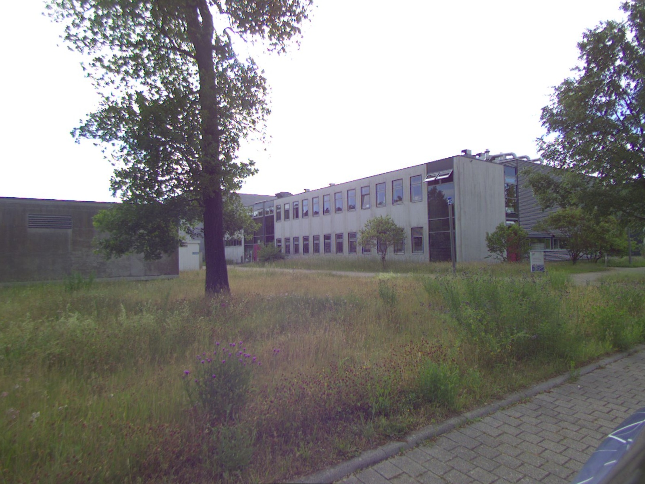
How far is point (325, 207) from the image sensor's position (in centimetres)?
4183

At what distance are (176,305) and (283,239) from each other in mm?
39665

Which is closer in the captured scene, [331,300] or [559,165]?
[331,300]

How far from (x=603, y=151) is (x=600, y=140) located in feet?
12.6

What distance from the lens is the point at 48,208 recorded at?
59.1ft

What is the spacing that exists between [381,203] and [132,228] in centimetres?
2616

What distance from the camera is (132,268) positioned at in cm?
2016

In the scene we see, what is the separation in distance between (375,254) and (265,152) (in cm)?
2193

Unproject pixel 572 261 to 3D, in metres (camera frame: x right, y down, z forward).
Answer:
(16.07, 1.24, 26.82)

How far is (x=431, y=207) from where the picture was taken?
31416 millimetres

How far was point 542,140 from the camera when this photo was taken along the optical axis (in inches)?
786

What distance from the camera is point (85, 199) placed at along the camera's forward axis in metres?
18.8

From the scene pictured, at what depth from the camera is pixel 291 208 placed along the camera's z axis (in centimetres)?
4653

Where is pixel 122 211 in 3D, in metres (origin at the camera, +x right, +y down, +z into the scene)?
(-5.20, -0.76, 10.12)

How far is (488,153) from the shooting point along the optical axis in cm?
3653

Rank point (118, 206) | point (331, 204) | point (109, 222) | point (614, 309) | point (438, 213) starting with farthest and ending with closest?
point (331, 204) > point (438, 213) > point (109, 222) > point (118, 206) > point (614, 309)

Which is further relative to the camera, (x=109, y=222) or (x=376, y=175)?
(x=376, y=175)

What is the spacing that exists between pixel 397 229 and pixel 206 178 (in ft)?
76.3

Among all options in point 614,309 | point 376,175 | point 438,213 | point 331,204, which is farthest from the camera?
point 331,204

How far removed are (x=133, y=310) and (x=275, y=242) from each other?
41017 mm

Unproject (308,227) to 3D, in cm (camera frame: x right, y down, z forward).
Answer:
(-158, -155, 4382)

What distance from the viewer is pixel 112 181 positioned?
10.5 m

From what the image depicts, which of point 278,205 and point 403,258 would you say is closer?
point 403,258
